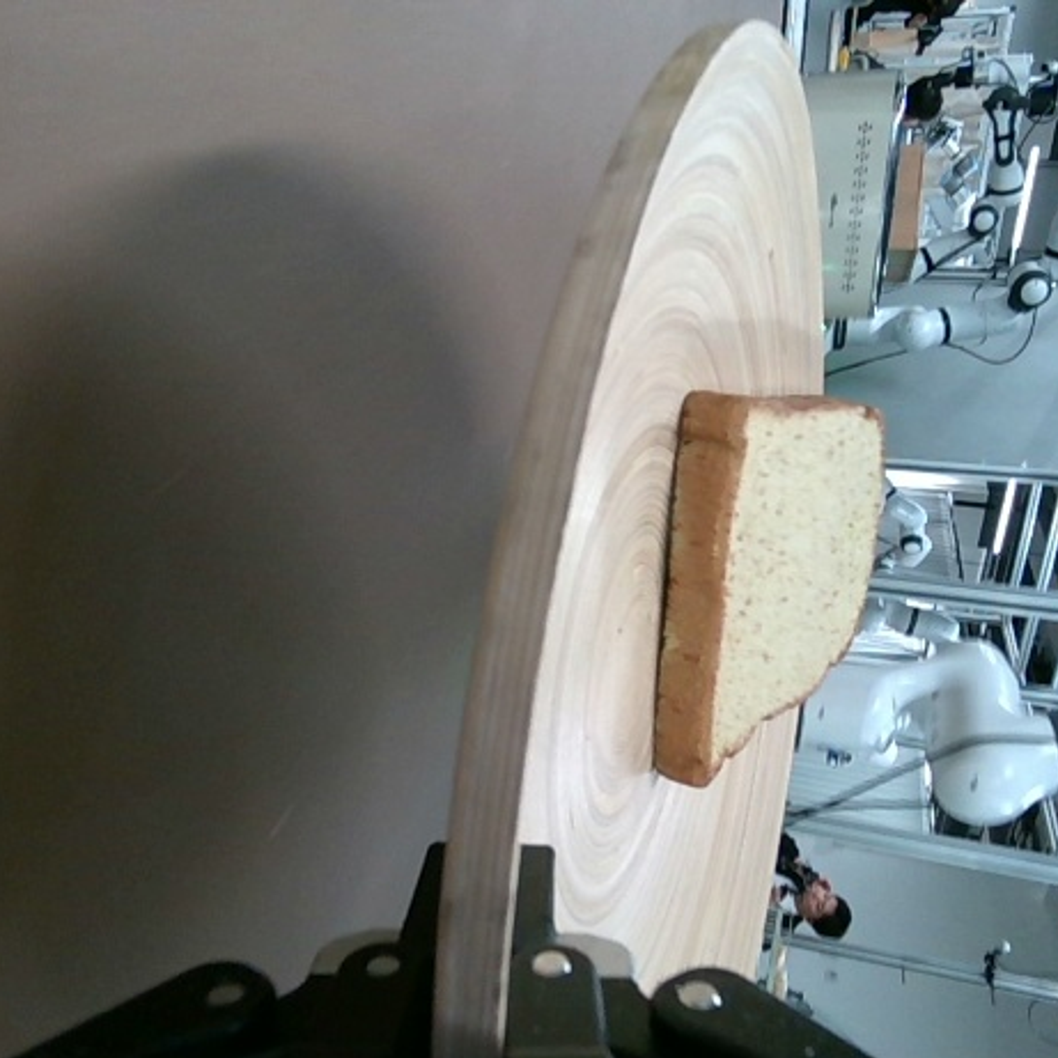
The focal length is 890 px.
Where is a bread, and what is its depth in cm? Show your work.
Position in the image: (756, 574)
Edge pixels: (758, 726), (784, 398)
Span in pixels = √((784 - 758)² + (726 - 398)²) = 329 px
Real span ≈ 9.0 cm
Distance from the camera = focal length · real span / span in pixels = 890 · 9.0 / 329 = 24.3 cm
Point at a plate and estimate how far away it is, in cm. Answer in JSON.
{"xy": [584, 689], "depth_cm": 18.3}
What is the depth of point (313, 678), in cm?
28.3
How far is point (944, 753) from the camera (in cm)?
96.2
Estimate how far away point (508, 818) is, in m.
0.110
